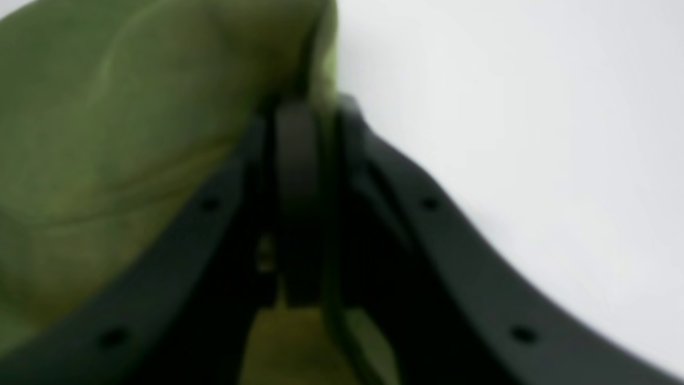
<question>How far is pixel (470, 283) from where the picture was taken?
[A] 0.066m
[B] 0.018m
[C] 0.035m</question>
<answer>[A]</answer>
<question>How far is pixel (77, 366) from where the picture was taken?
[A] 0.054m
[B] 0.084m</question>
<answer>[A]</answer>
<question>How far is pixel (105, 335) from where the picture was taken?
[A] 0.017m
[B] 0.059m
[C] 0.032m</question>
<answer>[B]</answer>
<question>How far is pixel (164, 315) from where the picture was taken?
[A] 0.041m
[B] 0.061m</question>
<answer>[B]</answer>
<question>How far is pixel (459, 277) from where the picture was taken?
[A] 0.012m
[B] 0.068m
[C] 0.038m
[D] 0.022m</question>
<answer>[B]</answer>
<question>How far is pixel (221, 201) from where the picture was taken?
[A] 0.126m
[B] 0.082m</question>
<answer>[B]</answer>
